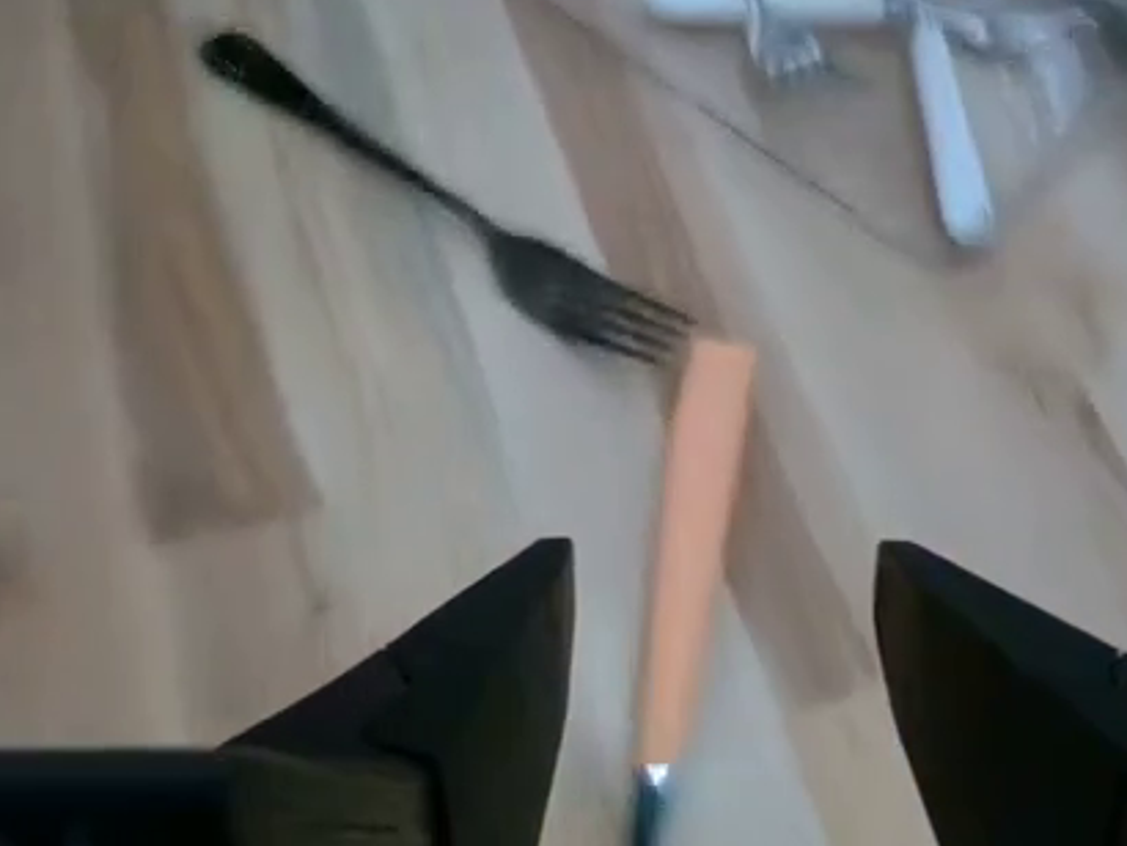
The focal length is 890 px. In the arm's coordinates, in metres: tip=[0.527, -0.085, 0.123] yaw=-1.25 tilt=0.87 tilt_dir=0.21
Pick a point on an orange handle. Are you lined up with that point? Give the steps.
Orange handle: pixel (688, 523)
Going straight down, the gripper lands at: (620, 737)
Gap right in the image ≈ 0.017 m
Gap up in the image ≈ 0.053 m
Image right, in the arm's axes = (cos(yaw), sin(yaw)) = (cos(-1.25), sin(-1.25)) = (0.315, -0.949)
Image up, in the arm's axes = (-sin(yaw), cos(yaw)) = (0.949, 0.315)
Move = gap right × image right + gap up × image up = 0.017 × (0.315, -0.949) + 0.053 × (0.949, 0.315) = (0.056, 0.001) m
New position = tip + move = (0.527, -0.085) + (0.056, 0.001) = (0.583, -0.084) m
Length of the move = √(0.056² + 0.001²) = 0.056 m
Lined up (within 0.02 m)? 0.056 ≥ 0.02, so no
